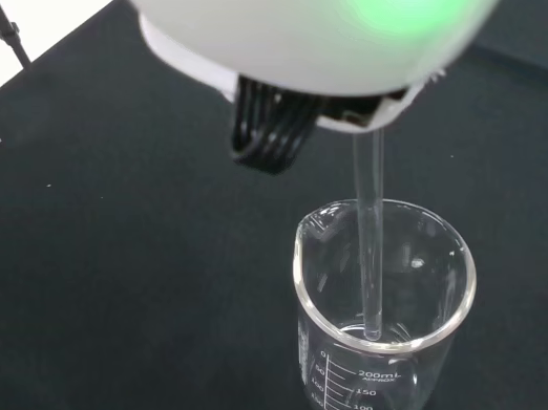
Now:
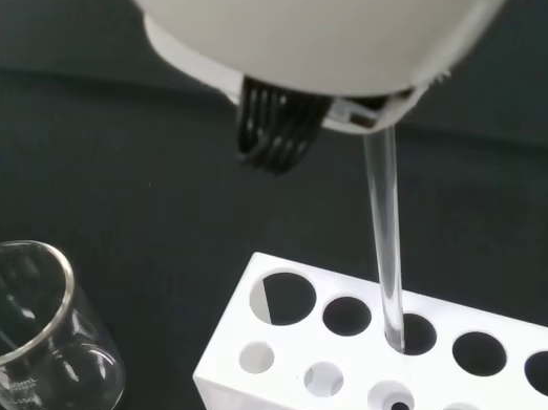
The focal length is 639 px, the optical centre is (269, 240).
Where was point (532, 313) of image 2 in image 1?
out of view
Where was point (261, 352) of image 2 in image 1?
out of view
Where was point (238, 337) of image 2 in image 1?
out of view
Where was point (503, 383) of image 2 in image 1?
out of view
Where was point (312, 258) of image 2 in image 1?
out of view
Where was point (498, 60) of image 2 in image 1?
out of view
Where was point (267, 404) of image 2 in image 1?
out of view
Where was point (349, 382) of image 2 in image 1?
out of view
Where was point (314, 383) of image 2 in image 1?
out of view
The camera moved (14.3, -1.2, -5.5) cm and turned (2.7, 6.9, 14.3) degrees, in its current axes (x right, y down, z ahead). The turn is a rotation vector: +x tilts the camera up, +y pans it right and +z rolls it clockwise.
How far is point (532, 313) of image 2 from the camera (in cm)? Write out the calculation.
In image 1: out of view, so can't triangulate
Depth ≈ 38.1 cm
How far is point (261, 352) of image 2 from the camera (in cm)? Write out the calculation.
In image 1: out of view, so can't triangulate
Depth ≈ 29.0 cm
